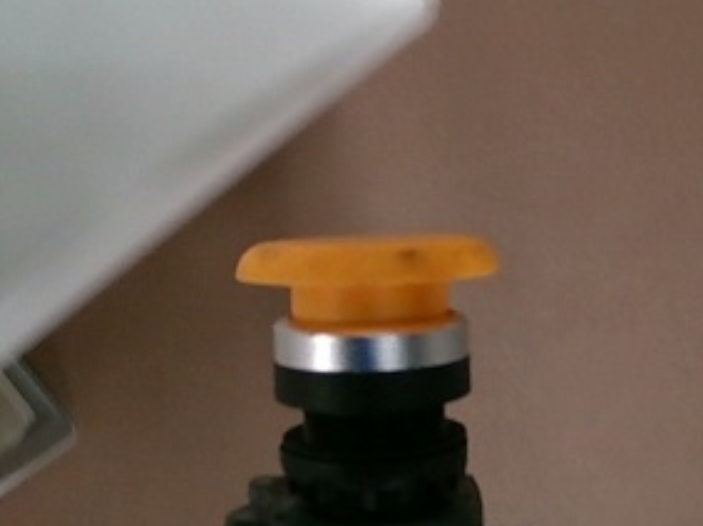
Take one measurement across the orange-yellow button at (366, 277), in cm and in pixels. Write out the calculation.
Actual size: about 1.4 cm
Edges: (366, 236), (366, 328)
Size in pixels = 328 - 236 = 92 px
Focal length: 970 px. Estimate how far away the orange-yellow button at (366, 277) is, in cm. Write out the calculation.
Distance = focal length * actual size / size in pixels = 970 * 1.4 / 92 = 14.8 cm
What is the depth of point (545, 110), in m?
0.46
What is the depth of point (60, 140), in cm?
25.6
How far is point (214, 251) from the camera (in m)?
0.45
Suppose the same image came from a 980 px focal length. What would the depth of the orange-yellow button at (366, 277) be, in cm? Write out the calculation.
Distance = focal length * actual size / size in pixels = 980 * 1.4 / 92 = 14.9 cm
